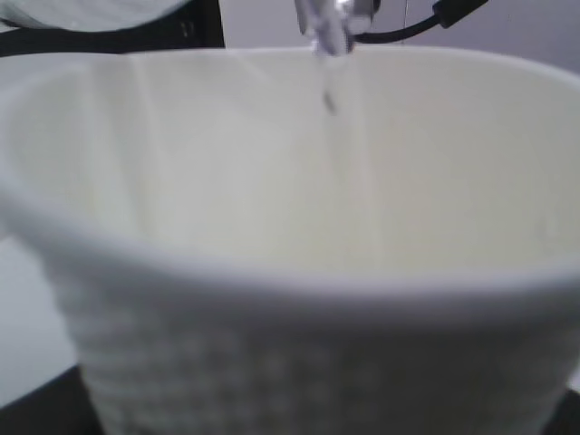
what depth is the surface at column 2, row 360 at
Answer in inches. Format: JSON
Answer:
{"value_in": 13.3}
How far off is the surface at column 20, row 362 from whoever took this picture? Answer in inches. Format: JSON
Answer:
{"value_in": 13.1}
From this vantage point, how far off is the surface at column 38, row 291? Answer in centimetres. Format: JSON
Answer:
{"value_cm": 40.9}
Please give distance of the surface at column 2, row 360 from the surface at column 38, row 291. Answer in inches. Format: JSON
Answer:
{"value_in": 3.2}
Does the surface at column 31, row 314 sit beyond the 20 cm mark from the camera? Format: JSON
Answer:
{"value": true}
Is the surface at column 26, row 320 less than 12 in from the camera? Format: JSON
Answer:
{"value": false}
